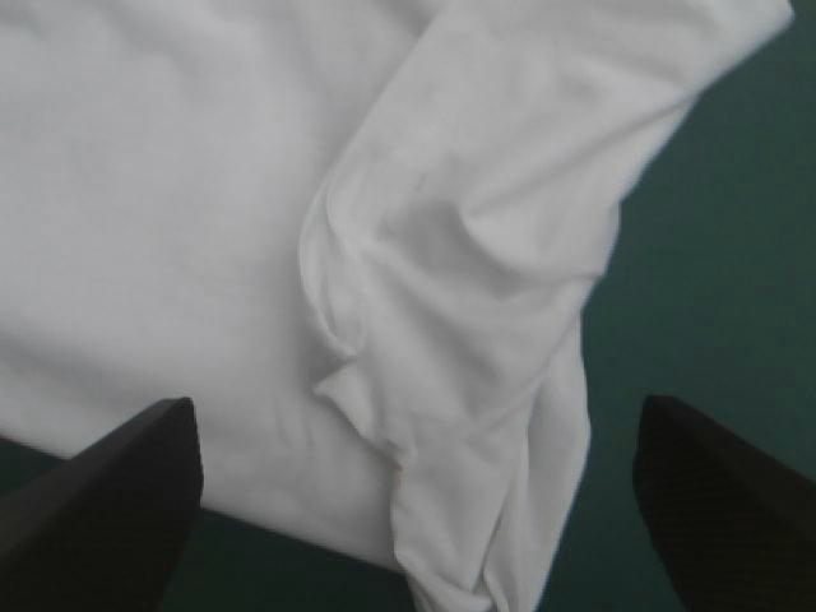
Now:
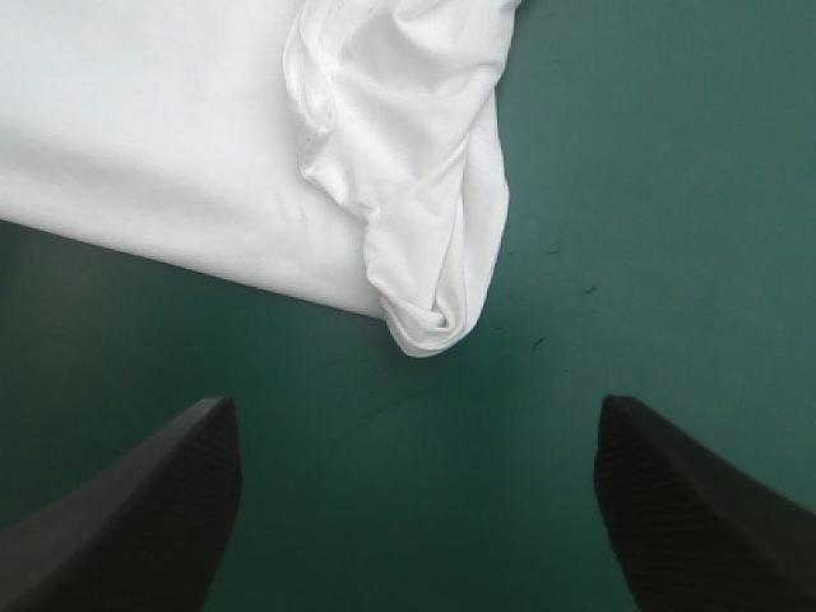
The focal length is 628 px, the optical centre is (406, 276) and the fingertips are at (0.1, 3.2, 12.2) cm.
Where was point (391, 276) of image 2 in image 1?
[426, 545]
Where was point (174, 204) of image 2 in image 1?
[136, 408]
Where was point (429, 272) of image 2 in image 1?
[476, 539]
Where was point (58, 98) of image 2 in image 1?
out of view
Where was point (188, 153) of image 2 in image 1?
[161, 344]
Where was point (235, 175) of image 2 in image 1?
[222, 378]
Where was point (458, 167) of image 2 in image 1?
[528, 405]
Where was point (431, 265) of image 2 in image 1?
[480, 531]
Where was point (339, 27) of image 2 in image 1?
[379, 194]
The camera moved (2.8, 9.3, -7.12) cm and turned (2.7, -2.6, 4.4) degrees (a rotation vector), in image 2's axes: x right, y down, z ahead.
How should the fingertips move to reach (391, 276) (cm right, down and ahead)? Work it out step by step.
In image 1: (426, 545)
Lens distortion: small
Corrected for the turn = (426, 545) rotated by (-2.7, 2.6, -4.4) degrees = (478, 578)
Disparity in y = 578 − 276 = 302 px
Pixels from centre = 578 − 276 = 302 px
Depth = (focal length × move down − pixels from centre × move ahead) ÷ disparity = (628 × 9.3 − 302 × (-7.12)) ÷ 302 = (5840.4 − (-2150.24)) ÷ 302 = 7990.64 ÷ 302 = 26.5 cm
Right of the camera = (x − centre x) × depth ÷ focal length = (391 − 406) × 26.5 ÷ 628 = -0.6 cm
Down from the camera = (y − centre y) × depth ÷ focal length = (276 − 276) × 26.5 ÷ 628 = 0.0 cm
Offset = (right, down, depth) − fingertips = (-0.6, 0.0, 26.5) − (0.1, 3.2, 12.2) = (-0.7, -3.2, 14.3) cm
Is that point where the fingertips would close? no
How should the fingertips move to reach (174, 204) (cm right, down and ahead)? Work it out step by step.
In image 1: (136, 408)
Lens distortion: small
Corrected for the turn = (136, 408) rotated by (-2.7, 2.6, -4.4) degrees = (178, 456)
Disparity in y = 456 − 204 = 252 px
Pixels from centre = 456 − 276 = 180 px
Depth = (focal length × move down − pixels from centre × move ahead) ÷ disparity = (628 × 9.3 − 180 × (-7.12)) ÷ 252 = (5840.4 − (-1281.6)) ÷ 252 = 7122 ÷ 252 = 28.3 cm
Right of the camera = (x − centre x) × depth ÷ focal length = (174 − 406) × 28.3 ÷ 628 = -10.5 cm
Down from the camera = (y − centre y) × depth ÷ focal length = (204 − 276) × 28.3 ÷ 628 = -3.2 cm
Offset = (right, down, depth) − fingertips = (-10.5, -3.2, 28.3) − (0.1, 3.2, 12.2) = (-10.6, -6.4, 16.1) cm
Is that point where the fingertips would close? no
